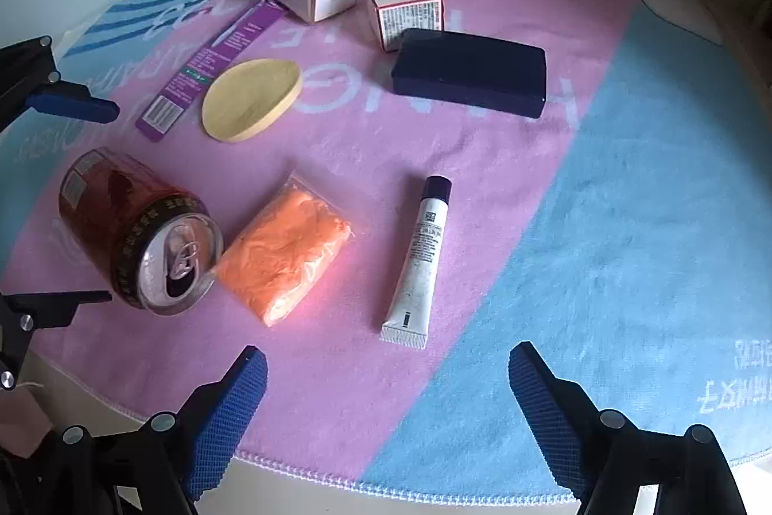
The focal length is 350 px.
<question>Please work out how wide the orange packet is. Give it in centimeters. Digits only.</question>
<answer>6.2</answer>
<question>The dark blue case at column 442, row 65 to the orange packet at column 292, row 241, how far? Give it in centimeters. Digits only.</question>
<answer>13.0</answer>
